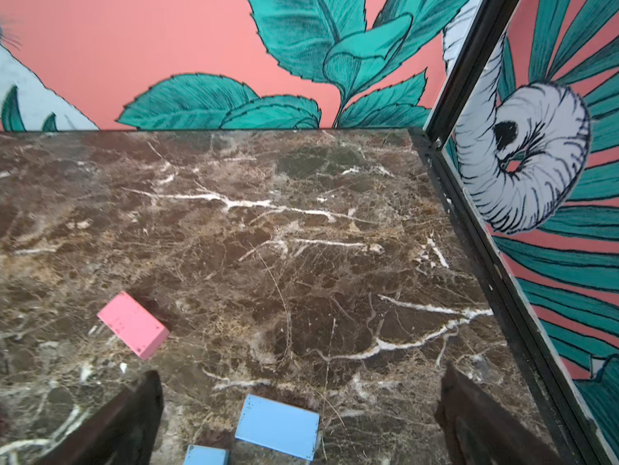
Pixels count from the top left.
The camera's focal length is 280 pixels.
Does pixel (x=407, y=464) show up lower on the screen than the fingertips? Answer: Yep.
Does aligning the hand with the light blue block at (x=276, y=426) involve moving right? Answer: Nope.
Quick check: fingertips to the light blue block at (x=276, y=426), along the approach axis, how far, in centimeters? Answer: 6 centimeters ahead.
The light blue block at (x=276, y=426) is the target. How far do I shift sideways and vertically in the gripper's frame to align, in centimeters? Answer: It's 2 centimeters to the left and 14 centimeters down.
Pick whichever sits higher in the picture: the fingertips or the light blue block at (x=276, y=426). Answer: The fingertips are higher in the picture.
